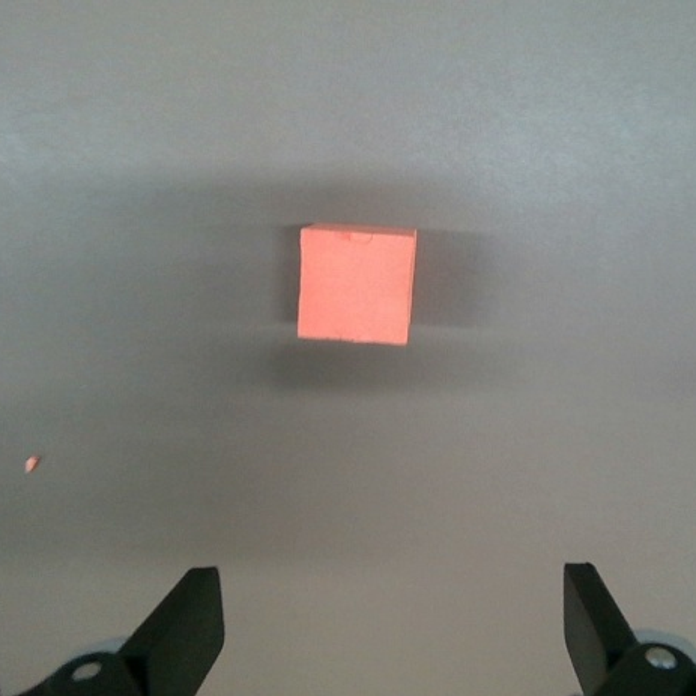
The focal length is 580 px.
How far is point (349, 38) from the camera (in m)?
0.332
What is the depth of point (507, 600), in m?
0.446
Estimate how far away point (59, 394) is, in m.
0.403
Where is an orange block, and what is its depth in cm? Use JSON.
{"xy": [357, 266], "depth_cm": 32.0}
